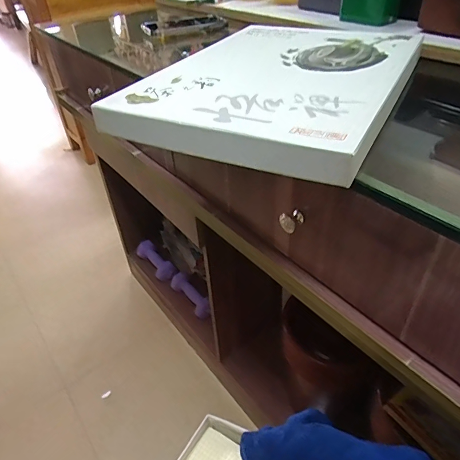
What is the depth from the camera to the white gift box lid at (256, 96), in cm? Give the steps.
Edge pixels: (91, 104), (365, 159)
Actual size parallel to the image plane ≈ 34.8 cm
Apparent size = √((365 − 91)² + (159 − 104)²) = 279 px
Focal length ≈ 380 px
Distance = focal length × actual size ÷ apparent size = 380 × 34.8 ÷ 279 = 47.4 cm
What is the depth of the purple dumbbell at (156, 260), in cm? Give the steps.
Edge pixels: (139, 244), (171, 278)
Actual size parallel to the image plane ≈ 16.2 cm
Apparent size = √((171 − 139)² + (278 − 244)²) = 47 px
Distance = focal length × actual size ÷ apparent size = 380 × 16.2 ÷ 47 = 131.0 cm
